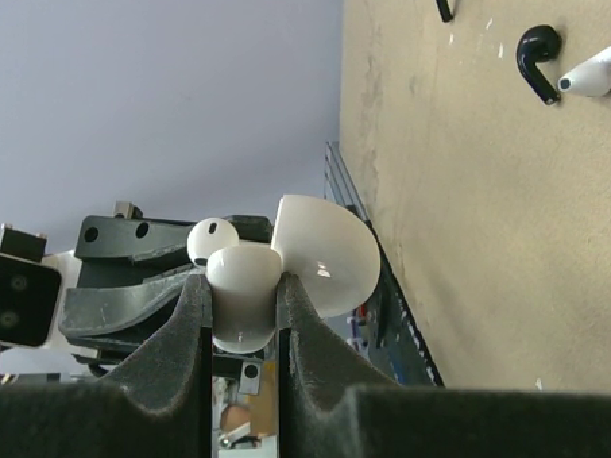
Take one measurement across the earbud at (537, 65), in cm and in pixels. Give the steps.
Real span ~ 2.7 cm
Opposite edges: (536, 92), (540, 25)
Span in pixels = sqrt((540 - 536)**2 + (92 - 25)**2) = 67 px
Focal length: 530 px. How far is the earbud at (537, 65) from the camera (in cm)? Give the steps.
Distance = focal length * real span / span in pixels = 530 * 2.7 / 67 = 21.4 cm
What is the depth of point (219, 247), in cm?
17.3
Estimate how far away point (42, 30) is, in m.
0.750
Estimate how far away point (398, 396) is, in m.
0.040
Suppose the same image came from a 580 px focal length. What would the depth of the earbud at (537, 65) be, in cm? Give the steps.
Distance = focal length * real span / span in pixels = 580 * 2.7 / 67 = 23.4 cm
